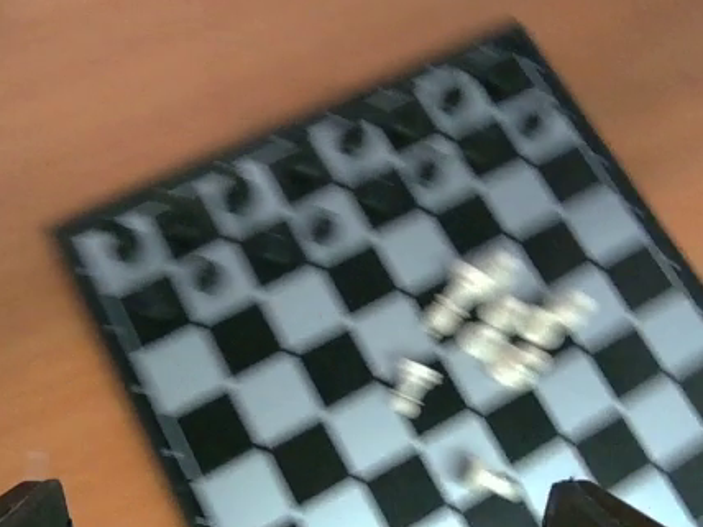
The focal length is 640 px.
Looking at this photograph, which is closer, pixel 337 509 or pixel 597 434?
pixel 337 509

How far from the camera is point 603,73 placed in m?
0.388

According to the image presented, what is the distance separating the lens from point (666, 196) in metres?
0.368

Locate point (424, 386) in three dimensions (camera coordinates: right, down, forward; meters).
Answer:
(0.034, 0.058, 0.301)

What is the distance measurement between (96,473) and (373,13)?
29.2cm

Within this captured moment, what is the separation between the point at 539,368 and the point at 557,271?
5.1 cm

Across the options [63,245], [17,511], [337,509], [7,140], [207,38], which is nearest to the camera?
[17,511]

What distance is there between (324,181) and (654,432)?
0.651 ft

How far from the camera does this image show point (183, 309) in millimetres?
298

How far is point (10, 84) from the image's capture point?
34.0 centimetres

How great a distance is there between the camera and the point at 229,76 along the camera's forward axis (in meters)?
0.357

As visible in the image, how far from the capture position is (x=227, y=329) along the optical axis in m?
0.298

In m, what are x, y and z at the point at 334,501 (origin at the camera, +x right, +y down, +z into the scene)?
(-0.008, 0.105, 0.280)

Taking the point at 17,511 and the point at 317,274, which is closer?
the point at 17,511

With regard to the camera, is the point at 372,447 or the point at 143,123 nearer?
the point at 372,447

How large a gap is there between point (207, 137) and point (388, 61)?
0.112 metres

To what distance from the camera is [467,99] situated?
0.352 meters

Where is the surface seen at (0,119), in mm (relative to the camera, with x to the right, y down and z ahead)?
(-189, -78, 333)

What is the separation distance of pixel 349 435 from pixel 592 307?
13.6 cm

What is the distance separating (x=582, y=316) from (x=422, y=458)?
107 millimetres

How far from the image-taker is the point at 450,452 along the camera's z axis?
293 millimetres

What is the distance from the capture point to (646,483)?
30.1cm

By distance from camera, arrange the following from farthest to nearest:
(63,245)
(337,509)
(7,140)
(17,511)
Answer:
(7,140)
(63,245)
(337,509)
(17,511)
